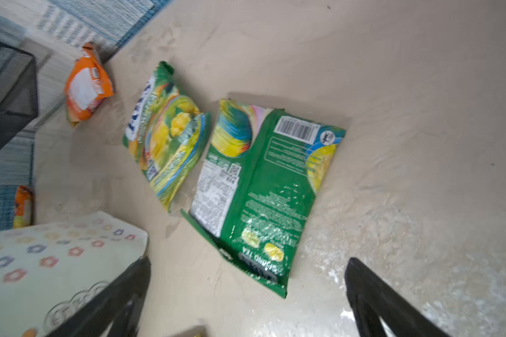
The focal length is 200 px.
<question>Is the yellow-green pouch at x=166, y=133 the wrong answer to 'which is more to the left in this image, the yellow-green pouch at x=166, y=133 or the dark green pouch at x=261, y=181?'
[A] yes
[B] no</question>
<answer>B</answer>
<question>Seen from the camera, does reaching the yellow-green pouch at x=166, y=133 from its right put the hand between the dark green pouch at x=261, y=181 and the yellow-green pouch at x=166, y=133?
[A] yes
[B] no</question>
<answer>A</answer>
